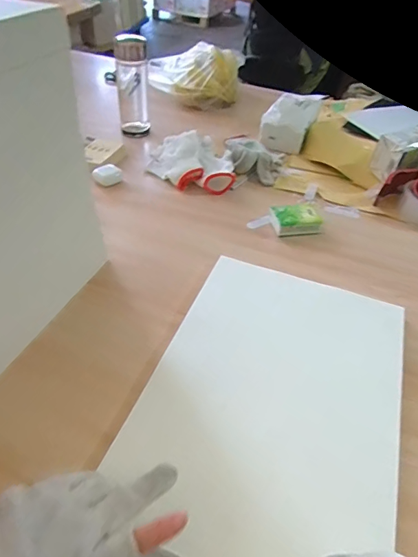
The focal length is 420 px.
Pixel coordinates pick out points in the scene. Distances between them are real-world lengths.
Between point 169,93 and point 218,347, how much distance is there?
773 mm

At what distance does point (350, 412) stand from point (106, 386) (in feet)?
0.885

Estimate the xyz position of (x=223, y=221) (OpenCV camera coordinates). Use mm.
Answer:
(25, -97, 701)

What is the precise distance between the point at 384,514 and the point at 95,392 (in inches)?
11.98

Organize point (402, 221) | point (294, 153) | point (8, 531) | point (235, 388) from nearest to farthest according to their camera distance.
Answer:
1. point (8, 531)
2. point (235, 388)
3. point (402, 221)
4. point (294, 153)

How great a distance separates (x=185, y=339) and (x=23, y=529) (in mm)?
259

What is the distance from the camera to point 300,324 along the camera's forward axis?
1.745 feet

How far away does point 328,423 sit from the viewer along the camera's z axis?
44.5 cm

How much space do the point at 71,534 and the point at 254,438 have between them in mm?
213

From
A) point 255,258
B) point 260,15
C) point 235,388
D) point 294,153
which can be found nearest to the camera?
point 235,388

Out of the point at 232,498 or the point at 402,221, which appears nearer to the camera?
the point at 232,498

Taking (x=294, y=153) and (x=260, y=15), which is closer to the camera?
(x=294, y=153)

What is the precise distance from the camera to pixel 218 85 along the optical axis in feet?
3.288

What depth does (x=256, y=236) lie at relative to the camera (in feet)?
2.238

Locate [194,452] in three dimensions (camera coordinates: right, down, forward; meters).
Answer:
(-0.014, 0.175, 0.417)

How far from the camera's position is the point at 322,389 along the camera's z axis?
0.475 metres

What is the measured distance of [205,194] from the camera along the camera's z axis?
75.3 cm

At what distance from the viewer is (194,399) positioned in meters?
0.455

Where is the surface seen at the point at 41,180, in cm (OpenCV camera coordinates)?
(-15.8, -9.2, 39.1)

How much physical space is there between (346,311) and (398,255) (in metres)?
0.182

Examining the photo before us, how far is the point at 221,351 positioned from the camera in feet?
1.632

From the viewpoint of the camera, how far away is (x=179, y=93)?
101.8cm

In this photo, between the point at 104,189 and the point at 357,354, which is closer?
the point at 357,354
